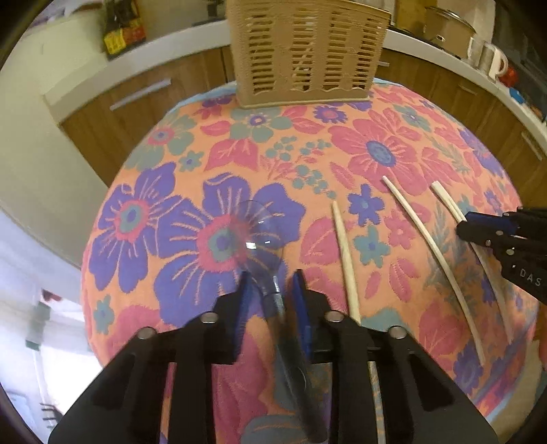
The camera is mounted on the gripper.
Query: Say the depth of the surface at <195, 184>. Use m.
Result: The surface at <195, 184> sits about 0.169 m away.
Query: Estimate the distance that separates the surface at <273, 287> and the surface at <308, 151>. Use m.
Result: Close to 0.125 m.
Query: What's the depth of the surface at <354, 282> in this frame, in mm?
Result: Its depth is about 124 mm.
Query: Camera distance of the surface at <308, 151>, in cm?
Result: 18.4 cm from the camera.
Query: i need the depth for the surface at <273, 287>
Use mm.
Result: Looks like 126 mm.
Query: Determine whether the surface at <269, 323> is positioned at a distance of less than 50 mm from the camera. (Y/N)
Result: N.
